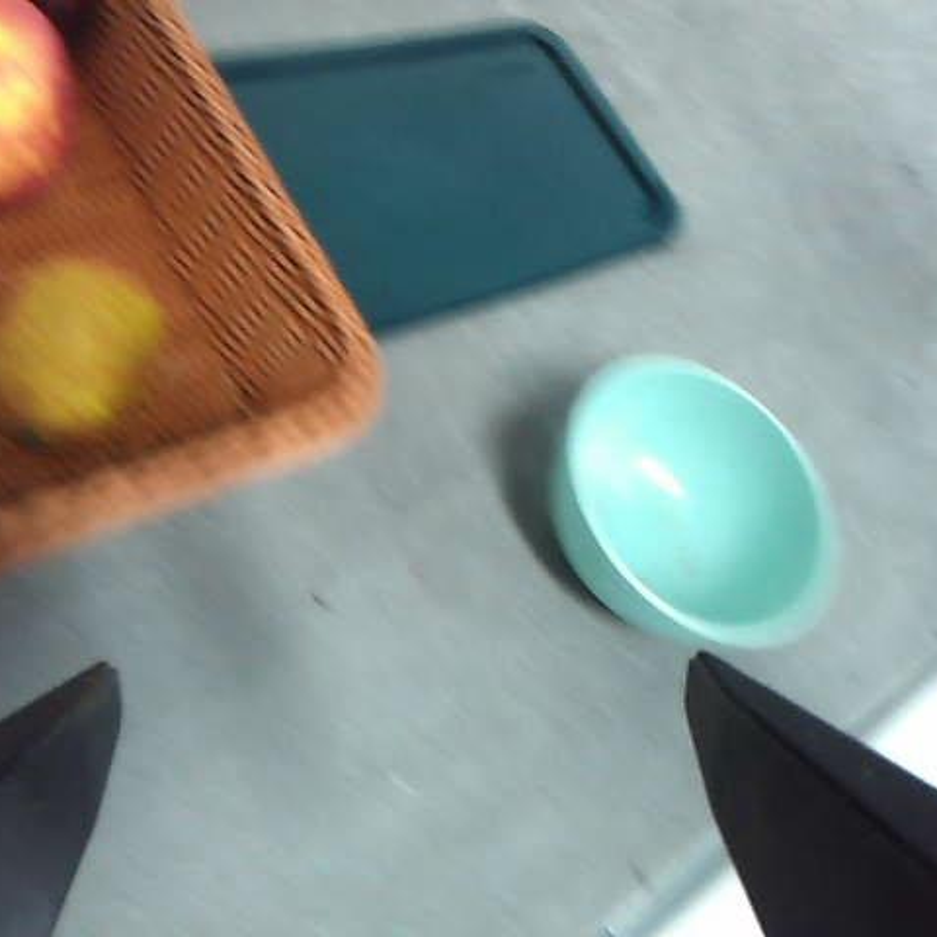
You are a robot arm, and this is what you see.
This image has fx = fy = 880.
the teal bowl @ 693,522 width across: 123 millimetres
viewer distance to the teal bowl @ 693,522: 413 millimetres
